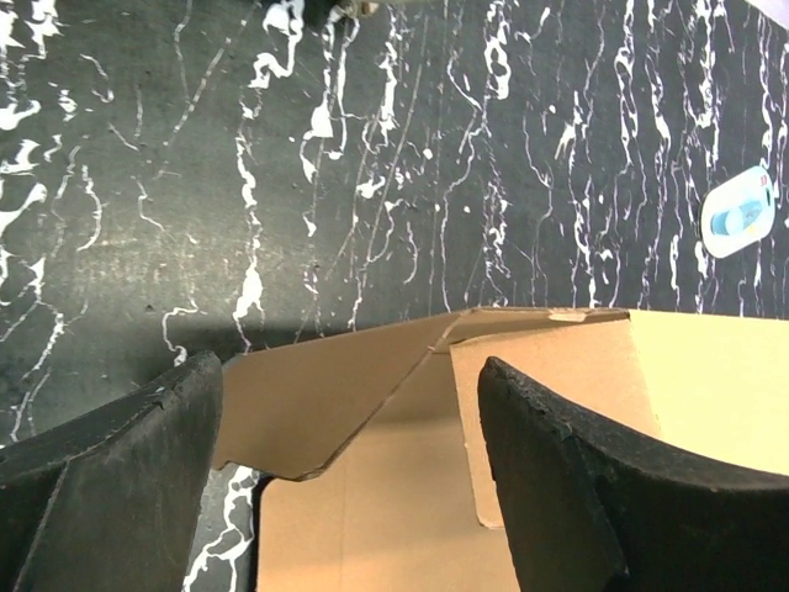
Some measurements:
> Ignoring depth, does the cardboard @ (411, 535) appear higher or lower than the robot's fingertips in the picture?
lower
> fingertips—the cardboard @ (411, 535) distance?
0.25 m
